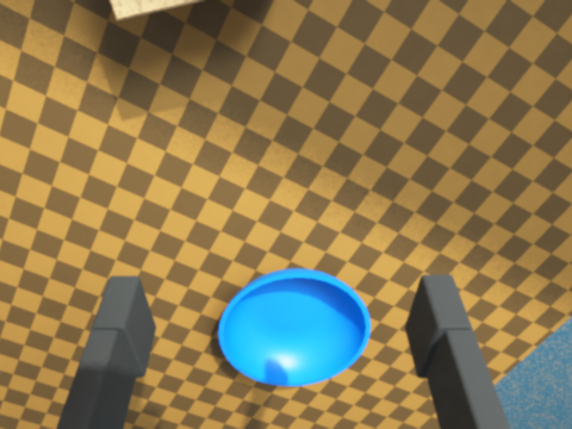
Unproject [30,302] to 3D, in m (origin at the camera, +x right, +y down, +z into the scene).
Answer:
(-0.167, 0.057, 0.284)

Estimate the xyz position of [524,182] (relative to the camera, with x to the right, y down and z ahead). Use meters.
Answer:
(0.138, -0.018, 0.267)

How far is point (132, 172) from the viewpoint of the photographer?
245 mm

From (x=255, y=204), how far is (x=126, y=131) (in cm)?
8.2

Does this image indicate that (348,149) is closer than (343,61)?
No

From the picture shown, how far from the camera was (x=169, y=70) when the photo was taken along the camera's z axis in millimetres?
220

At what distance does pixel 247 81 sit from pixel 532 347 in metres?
0.280

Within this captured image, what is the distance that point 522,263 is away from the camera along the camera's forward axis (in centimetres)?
29.6

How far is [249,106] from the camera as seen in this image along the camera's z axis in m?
0.232

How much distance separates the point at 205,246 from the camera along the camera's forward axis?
272 mm

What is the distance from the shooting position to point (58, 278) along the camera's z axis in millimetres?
276

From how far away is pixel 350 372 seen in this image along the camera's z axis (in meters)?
0.336

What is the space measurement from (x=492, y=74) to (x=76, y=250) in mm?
254

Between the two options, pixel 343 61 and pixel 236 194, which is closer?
pixel 343 61

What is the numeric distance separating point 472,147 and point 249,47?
0.134 metres

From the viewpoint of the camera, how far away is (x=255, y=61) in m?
0.221

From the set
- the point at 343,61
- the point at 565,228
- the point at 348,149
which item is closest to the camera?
the point at 343,61

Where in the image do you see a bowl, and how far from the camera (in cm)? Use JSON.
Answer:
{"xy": [294, 328], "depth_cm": 30.5}
